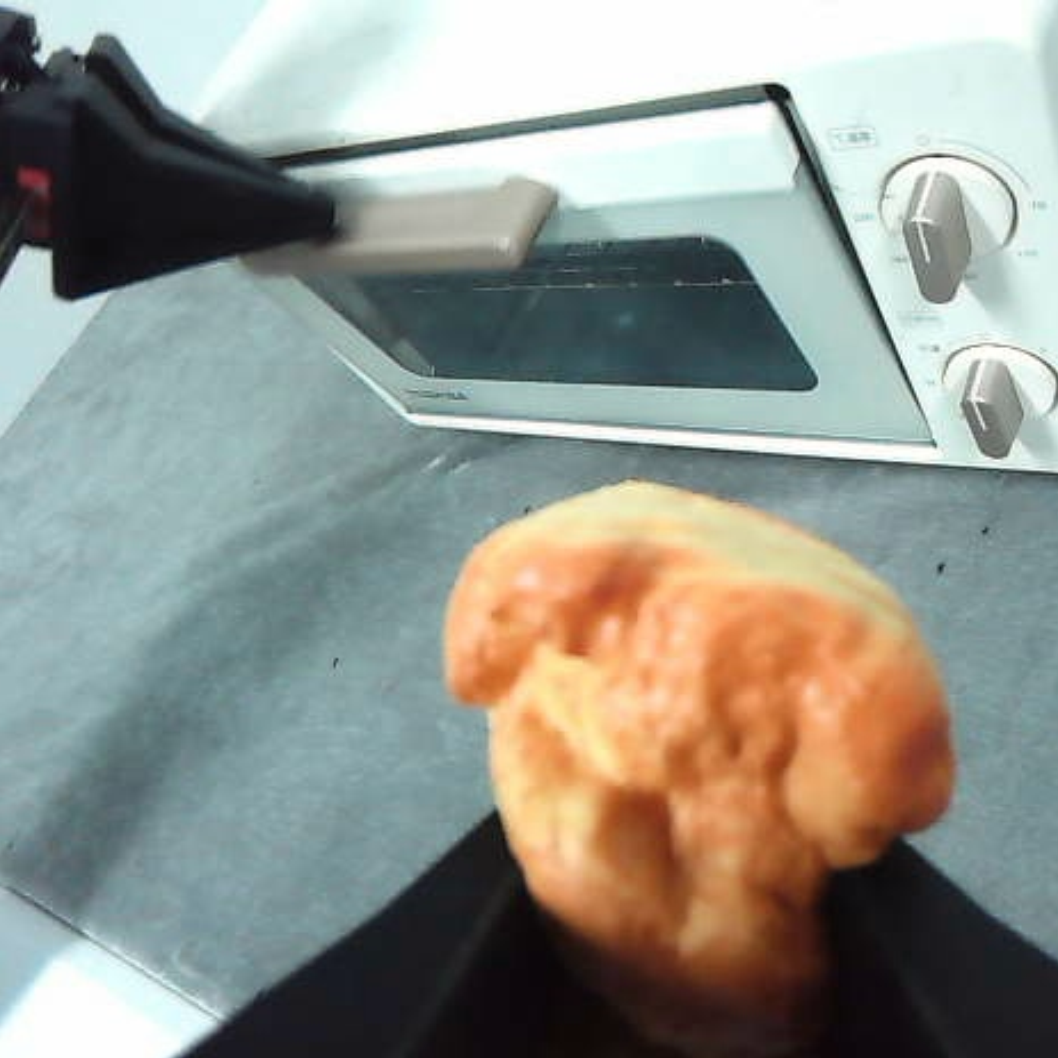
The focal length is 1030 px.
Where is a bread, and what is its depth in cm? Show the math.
Location: (718, 720)
Edges: (511, 840), (937, 675)
Apparent size = sqrt((937 - 511)^2 + (840 - 675)^2) = 457 px
True size: about 4.0 cm
Distance from the camera = focal length * true size / apparent size = 1030 * 4.0 / 457 = 9.0 cm
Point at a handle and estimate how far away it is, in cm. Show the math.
Location: (455, 229)
Edges: (398, 198), (402, 273)
Apparent size = sqrt((402 - 398)^2 + (273 - 198)^2) = 75 px
True size: about 2.6 cm
Distance from the camera = focal length * true size / apparent size = 1030 * 2.6 / 75 = 35.7 cm
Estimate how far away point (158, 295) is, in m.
0.838
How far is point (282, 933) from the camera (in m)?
0.445
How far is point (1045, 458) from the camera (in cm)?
36.2
